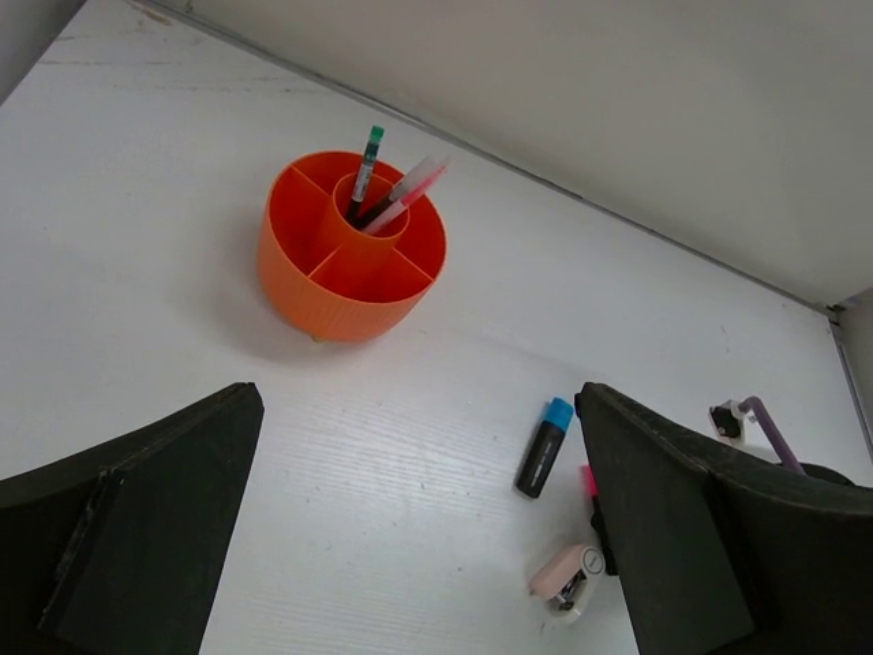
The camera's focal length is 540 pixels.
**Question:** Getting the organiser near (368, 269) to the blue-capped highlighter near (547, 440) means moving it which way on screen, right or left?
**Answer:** right

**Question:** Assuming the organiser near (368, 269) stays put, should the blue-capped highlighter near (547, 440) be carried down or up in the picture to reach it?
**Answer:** up

